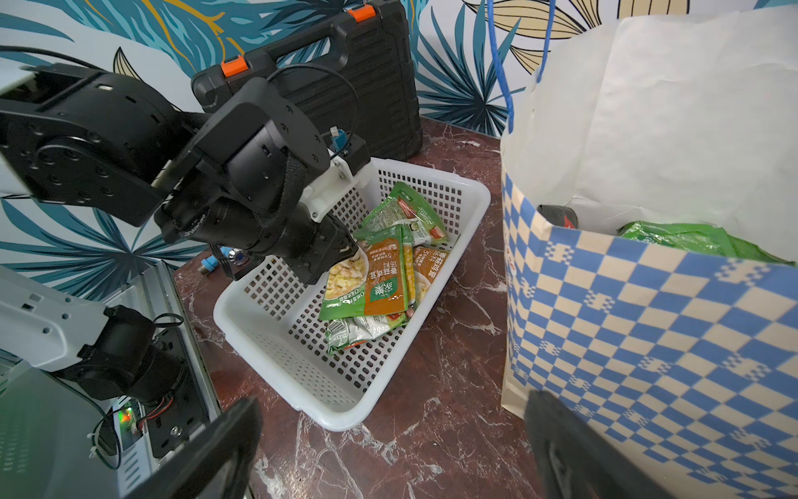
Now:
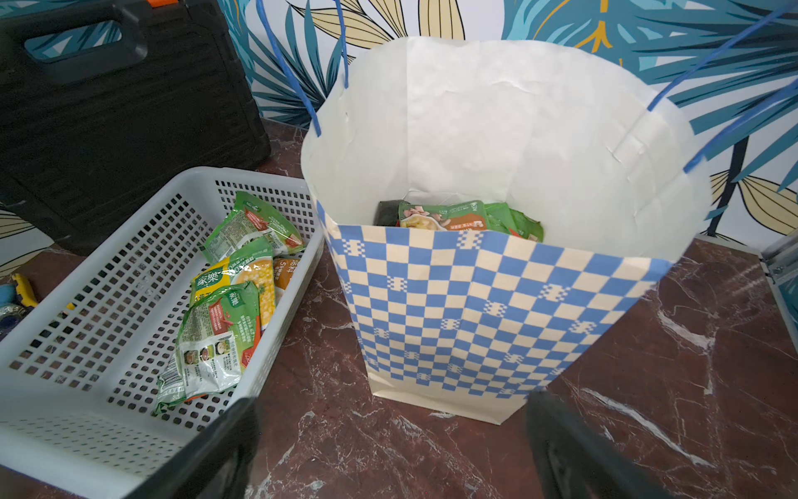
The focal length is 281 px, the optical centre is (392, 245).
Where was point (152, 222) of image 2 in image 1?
hidden
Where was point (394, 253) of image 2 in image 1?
[611, 268]
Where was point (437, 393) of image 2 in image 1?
hidden
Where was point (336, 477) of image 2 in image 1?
[455, 470]
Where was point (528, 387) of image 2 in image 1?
[752, 483]
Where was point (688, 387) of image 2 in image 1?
out of view
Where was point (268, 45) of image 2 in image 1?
[435, 46]
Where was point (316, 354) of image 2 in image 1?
[446, 345]
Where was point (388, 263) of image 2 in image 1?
[597, 277]
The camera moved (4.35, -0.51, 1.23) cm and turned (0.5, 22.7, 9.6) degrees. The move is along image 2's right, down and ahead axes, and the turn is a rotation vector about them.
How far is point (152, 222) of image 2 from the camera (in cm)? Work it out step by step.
In image 1: hidden, so can't triangulate
Depth by eye ≈ 40.0 cm
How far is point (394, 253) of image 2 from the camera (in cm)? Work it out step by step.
In image 1: (611, 268)
Lens distortion: small
Without the rotation = (611, 268) rotated by (-0.5, -22.7, -9.6) degrees = (470, 244)
Shift in x = 470 − 394 = 76 px
Pixels from centre = 470 − 392 = 78 px
Depth = (focal length × move right − pixels from centre × move ahead) ÷ shift = (281 × 4.35 − 78 × 1.23) ÷ 76 = (1222.35 − 95.94) ÷ 76 = 1126.41 ÷ 76 = 14.8 cm
